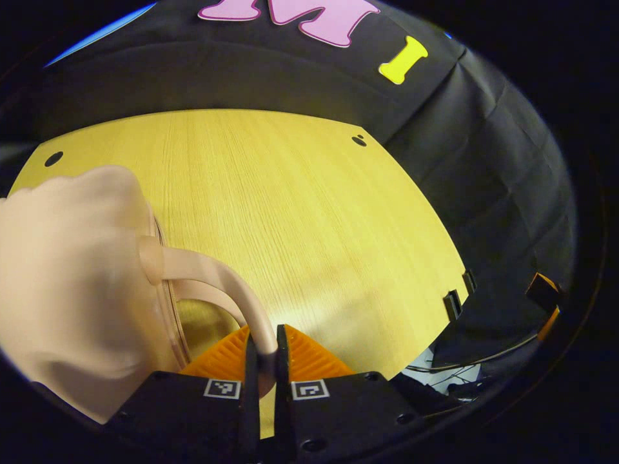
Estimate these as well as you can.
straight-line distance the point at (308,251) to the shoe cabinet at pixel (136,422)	no shoe cabinet in this image
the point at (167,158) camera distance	0.288 m
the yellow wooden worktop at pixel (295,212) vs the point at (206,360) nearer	the point at (206,360)
